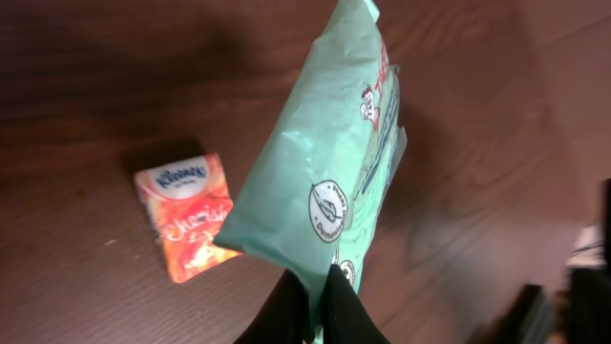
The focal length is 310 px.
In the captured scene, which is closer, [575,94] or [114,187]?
[114,187]

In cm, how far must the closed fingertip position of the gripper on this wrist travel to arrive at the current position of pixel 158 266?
15.2

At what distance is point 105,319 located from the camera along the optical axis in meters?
0.187

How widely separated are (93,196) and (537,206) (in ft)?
2.106

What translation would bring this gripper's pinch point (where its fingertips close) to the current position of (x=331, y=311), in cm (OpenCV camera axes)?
(0.6, -0.4, -3.0)

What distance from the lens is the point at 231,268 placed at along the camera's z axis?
23.4 centimetres

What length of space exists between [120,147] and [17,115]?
5.4 cm

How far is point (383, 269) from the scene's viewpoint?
12.47 inches

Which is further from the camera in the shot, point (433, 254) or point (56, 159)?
point (433, 254)

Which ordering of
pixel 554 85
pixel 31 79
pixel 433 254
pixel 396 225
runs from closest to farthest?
pixel 31 79, pixel 396 225, pixel 433 254, pixel 554 85

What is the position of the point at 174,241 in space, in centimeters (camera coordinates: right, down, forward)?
(-8.2, 4.2, 18.9)

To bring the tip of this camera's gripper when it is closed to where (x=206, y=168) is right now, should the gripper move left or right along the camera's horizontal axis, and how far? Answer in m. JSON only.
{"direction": "left", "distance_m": 0.065}

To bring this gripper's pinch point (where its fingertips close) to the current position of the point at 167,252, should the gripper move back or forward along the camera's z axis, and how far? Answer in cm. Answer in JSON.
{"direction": "forward", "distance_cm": 9.4}

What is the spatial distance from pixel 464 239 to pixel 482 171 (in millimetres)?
115

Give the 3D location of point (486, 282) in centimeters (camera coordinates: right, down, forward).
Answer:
(24.2, 14.9, 41.6)

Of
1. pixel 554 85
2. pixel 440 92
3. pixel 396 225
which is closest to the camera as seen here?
pixel 396 225

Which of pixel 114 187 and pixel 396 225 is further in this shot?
pixel 396 225

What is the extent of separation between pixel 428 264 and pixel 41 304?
1.127 ft

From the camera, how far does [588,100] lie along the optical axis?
2.336 feet

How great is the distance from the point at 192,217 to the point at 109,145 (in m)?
0.074

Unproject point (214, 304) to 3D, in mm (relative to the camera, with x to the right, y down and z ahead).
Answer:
(-67, 95, 223)

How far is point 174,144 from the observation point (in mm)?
224

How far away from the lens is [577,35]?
708 millimetres

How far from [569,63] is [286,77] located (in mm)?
774

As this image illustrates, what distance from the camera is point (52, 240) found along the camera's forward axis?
0.587ft

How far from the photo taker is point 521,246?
1.590 feet

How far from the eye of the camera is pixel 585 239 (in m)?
0.644
